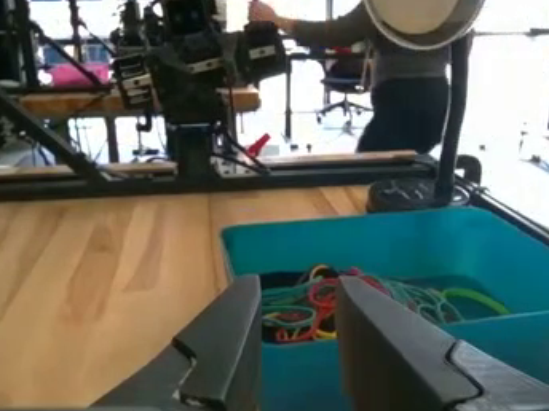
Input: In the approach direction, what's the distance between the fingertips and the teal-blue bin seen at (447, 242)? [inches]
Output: Measured along the approach axis, the fingertips are short of the teal-blue bin seen at (447, 242) by 14.5 inches.
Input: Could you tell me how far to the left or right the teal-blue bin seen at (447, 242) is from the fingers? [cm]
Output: Seen from the wrist camera, the teal-blue bin seen at (447, 242) is offset from the fingertips by 17.3 centimetres right.
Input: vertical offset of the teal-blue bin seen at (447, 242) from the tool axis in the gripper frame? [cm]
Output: The up/down offset of the teal-blue bin seen at (447, 242) from the tool axis, in the gripper frame, is 14.5 centimetres down.
